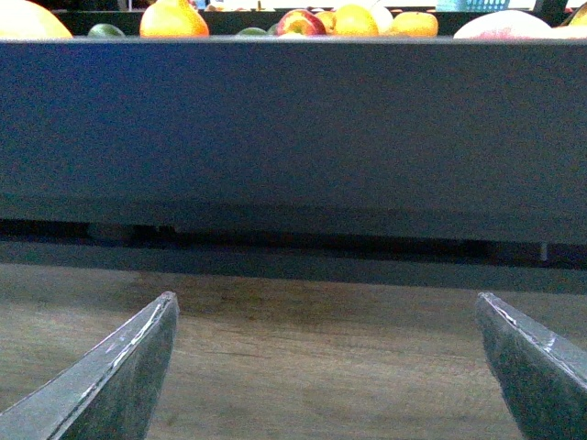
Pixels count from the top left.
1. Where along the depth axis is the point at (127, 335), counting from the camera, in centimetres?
7.9
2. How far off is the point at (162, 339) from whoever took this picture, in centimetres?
9.0
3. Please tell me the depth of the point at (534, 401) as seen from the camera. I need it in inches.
3.1
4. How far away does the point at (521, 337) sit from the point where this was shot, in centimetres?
8.2
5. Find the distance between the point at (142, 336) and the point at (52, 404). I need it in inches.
0.8
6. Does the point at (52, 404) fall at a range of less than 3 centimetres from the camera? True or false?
false
